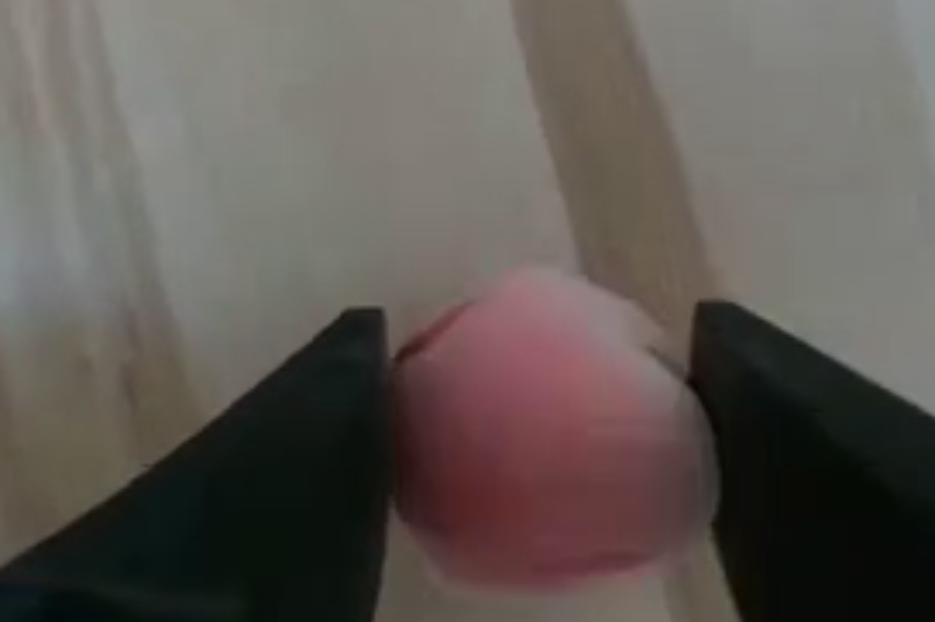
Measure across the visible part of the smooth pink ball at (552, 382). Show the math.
Real size ≈ 2.9 cm
Opposite edges: (549, 268), (560, 588)
Size in the image = √((560 − 549)² + (588 − 268)²) = 320 px
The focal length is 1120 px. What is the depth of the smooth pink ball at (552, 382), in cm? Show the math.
Depth = focal length × real size / size in the image = 1120 × 2.9 / 320 = 10.2 cm
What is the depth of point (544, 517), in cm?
9.5
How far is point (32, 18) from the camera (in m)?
0.12
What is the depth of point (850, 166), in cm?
12.5
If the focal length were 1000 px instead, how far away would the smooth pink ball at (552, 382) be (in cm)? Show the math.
Depth = focal length × real size / size in the image = 1000 × 2.9 / 320 = 9.1 cm
